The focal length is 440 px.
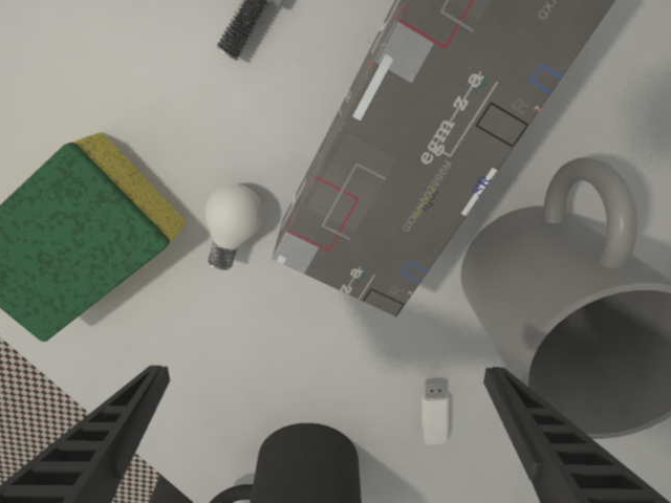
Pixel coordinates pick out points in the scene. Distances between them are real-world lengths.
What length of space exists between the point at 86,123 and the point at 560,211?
24.4 centimetres

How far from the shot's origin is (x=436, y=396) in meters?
0.294

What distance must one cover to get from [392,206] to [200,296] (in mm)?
140

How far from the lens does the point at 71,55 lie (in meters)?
0.213

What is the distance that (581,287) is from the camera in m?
0.173

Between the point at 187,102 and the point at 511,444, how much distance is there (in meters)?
0.311

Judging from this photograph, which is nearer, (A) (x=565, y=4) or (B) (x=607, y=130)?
(A) (x=565, y=4)

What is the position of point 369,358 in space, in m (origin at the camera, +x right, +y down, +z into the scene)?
(0.022, 0.070, 0.289)

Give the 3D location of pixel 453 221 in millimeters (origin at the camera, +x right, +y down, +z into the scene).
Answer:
(51, -13, 193)

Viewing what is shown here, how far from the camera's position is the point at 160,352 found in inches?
11.22

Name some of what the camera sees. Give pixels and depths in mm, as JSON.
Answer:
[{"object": "sponge", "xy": [66, 236], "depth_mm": 215}, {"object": "box", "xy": [426, 137], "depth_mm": 178}, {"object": "USB stick", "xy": [435, 413], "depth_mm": 297}, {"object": "bolt", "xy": [242, 27], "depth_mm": 197}, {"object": "bulb", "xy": [231, 222], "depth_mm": 218}, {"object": "mug", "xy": [606, 341], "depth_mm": 235}]

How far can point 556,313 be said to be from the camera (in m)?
0.172

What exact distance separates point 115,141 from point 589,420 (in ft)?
0.879

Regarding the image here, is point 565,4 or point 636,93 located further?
point 636,93

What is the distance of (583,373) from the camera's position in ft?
0.752

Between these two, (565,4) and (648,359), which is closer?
(565,4)

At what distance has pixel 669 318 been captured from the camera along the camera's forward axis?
0.660 feet

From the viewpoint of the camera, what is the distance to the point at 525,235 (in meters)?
0.222
